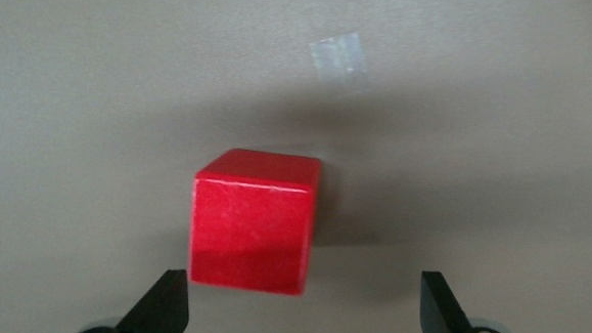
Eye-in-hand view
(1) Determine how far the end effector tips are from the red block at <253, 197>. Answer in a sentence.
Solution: The distance from the fingertips to the red block at <253, 197> is 43 mm.
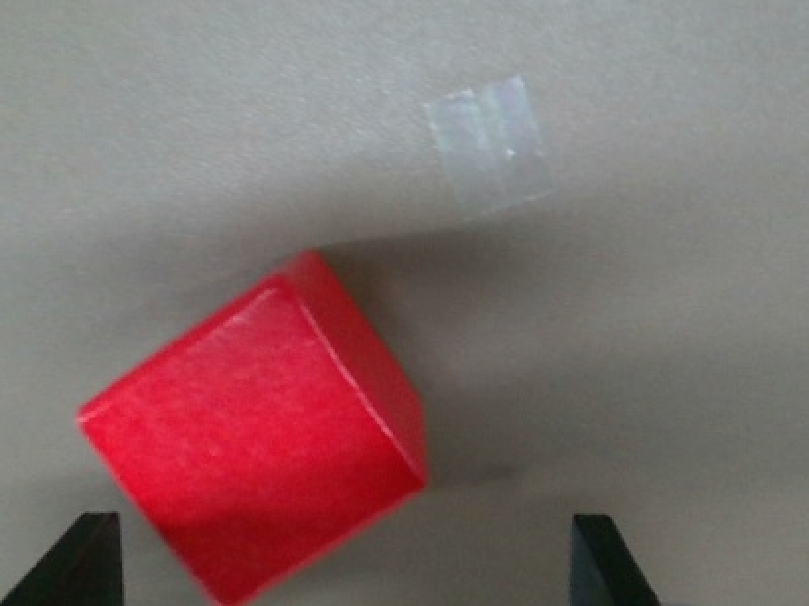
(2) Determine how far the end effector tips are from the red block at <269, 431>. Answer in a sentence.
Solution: The distance from the fingertips to the red block at <269, 431> is 40 mm.
